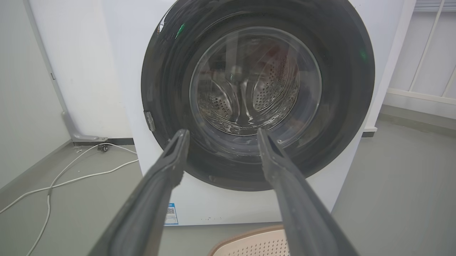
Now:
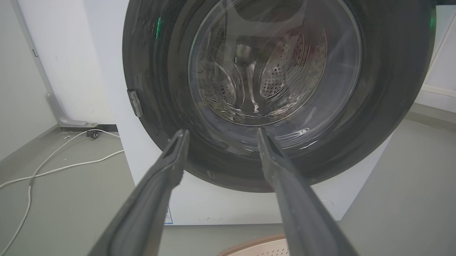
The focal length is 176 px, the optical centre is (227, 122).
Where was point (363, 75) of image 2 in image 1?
[325, 93]
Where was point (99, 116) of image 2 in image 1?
[109, 131]
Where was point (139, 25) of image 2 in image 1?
[154, 64]
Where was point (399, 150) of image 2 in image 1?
[388, 153]
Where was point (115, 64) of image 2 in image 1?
[134, 91]
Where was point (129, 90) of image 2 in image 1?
[145, 111]
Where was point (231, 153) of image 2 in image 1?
[226, 158]
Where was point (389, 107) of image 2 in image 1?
[349, 117]
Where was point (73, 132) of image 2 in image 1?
[85, 146]
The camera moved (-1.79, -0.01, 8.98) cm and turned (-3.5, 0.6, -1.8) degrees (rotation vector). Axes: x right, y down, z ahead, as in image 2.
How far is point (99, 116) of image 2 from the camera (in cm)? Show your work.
In image 1: (109, 131)
Lens distortion: small
With the camera's turn undone = (109, 131) rotated by (3.5, -0.6, 1.8) degrees = (106, 117)
Shift in x = 106 − 99 = 7 px, too small to triangulate
Depth ≈ 98.1 cm
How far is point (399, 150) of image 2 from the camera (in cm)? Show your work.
In image 1: (388, 153)
Lens distortion: too large to triangulate
Depth ≈ 92.5 cm
